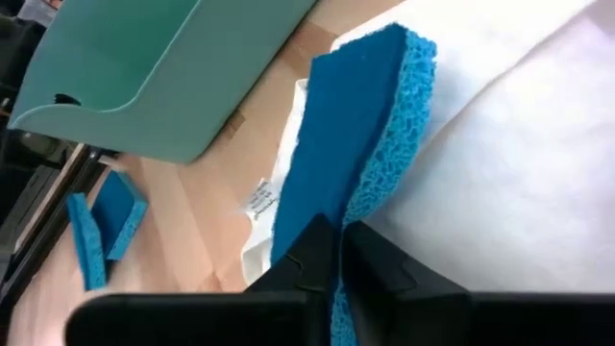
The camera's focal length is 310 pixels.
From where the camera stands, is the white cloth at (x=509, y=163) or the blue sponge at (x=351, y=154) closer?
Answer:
blue sponge
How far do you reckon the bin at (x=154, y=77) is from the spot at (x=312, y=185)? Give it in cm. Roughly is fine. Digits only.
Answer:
15
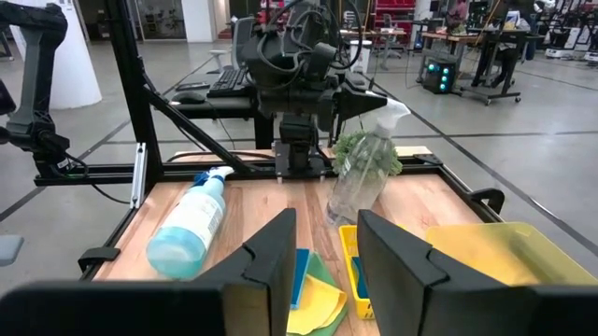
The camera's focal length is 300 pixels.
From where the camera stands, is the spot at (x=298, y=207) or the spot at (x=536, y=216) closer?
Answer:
spot at (x=298, y=207)
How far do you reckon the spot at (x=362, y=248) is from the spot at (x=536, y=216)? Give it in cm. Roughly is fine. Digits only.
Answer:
257
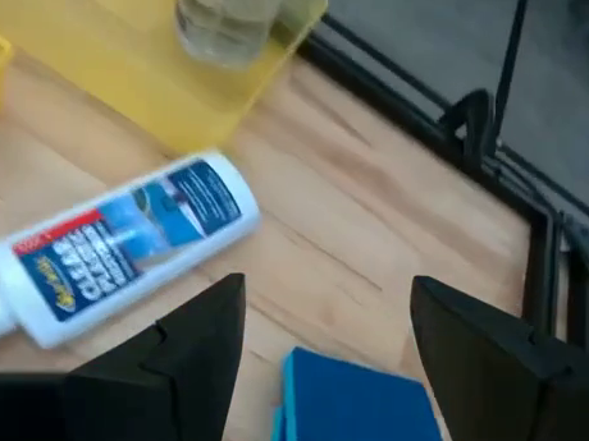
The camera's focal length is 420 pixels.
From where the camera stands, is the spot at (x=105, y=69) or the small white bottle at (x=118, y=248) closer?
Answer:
small white bottle at (x=118, y=248)
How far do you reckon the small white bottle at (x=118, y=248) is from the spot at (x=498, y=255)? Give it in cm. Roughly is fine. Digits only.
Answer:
35
